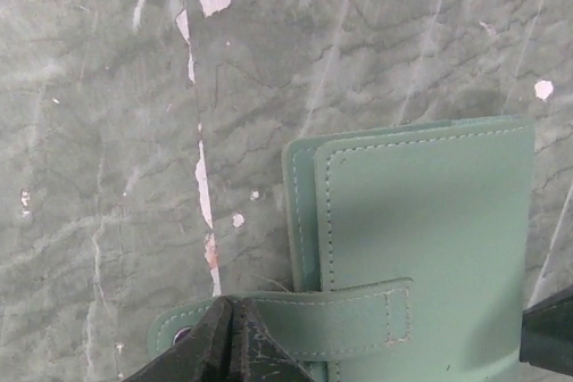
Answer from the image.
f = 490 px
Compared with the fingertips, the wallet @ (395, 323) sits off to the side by 48 mm to the right.
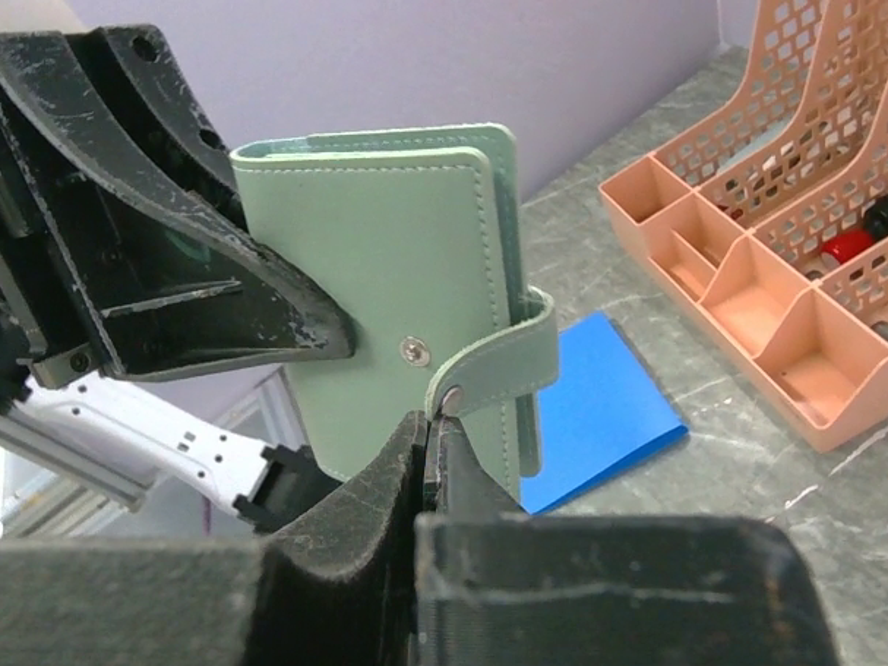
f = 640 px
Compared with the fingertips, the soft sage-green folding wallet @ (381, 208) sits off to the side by 13 mm to the left.
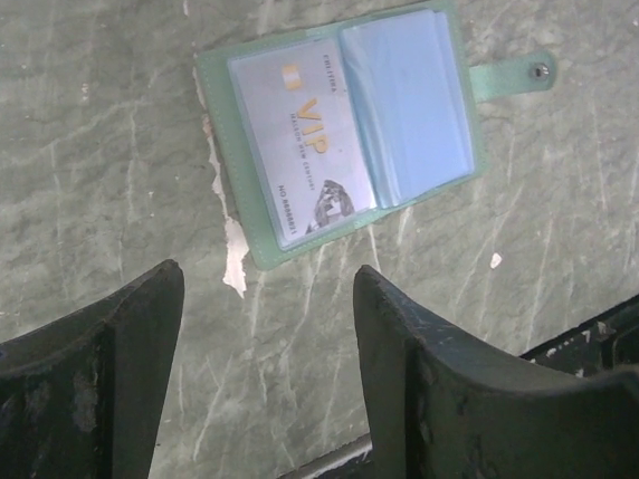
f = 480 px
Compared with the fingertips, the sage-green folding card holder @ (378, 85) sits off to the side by 51 mm to the right.
